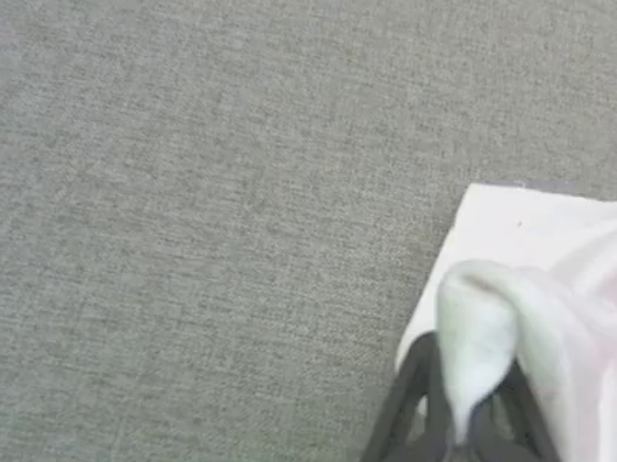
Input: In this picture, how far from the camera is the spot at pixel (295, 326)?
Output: Roughly 6.6 inches.
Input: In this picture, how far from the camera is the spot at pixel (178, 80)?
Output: Roughly 8.1 inches.
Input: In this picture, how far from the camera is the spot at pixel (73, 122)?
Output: Roughly 7.8 inches.
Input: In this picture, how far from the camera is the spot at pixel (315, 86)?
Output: Roughly 8.2 inches.
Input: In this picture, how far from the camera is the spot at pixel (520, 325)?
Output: Roughly 3.8 inches.
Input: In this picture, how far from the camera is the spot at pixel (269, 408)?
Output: Roughly 6.2 inches.
